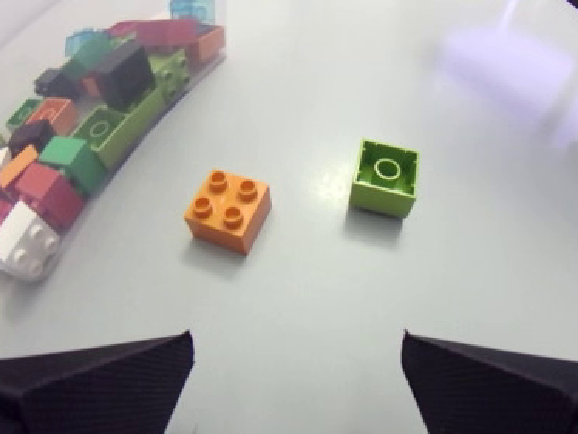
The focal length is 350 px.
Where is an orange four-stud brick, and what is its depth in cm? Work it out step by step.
Pixel: (227, 207)
Opposite edges: (215, 244), (240, 176)
Apparent size = sqrt((240 - 215)**2 + (244 - 176)**2) = 72 px
Actual size ~ 3.5 cm
Distance = focal length * actual size / apparent size = 350 * 3.5 / 72 = 17.0 cm
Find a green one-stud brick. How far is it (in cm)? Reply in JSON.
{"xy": [385, 176], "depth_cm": 18.0}
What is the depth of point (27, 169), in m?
0.135
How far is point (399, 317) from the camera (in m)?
0.157
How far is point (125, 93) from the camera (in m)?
0.174
